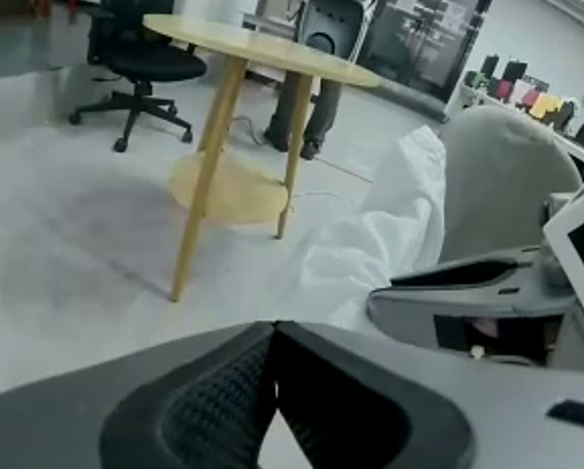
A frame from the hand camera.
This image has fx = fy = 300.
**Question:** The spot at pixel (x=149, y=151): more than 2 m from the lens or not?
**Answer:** no

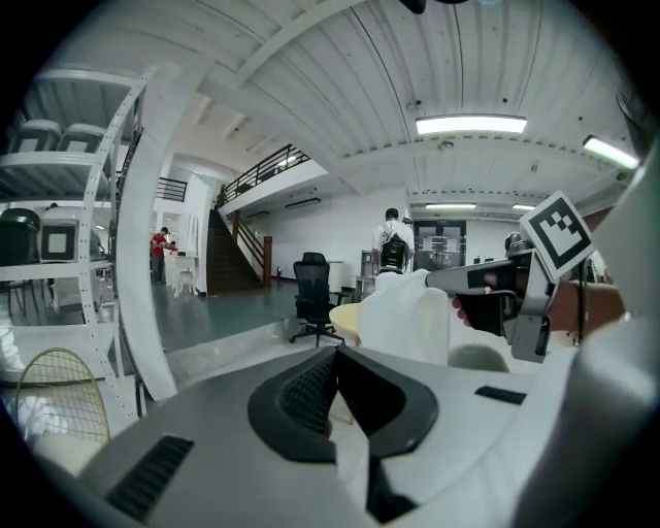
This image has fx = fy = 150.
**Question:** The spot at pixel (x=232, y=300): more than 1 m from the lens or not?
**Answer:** yes

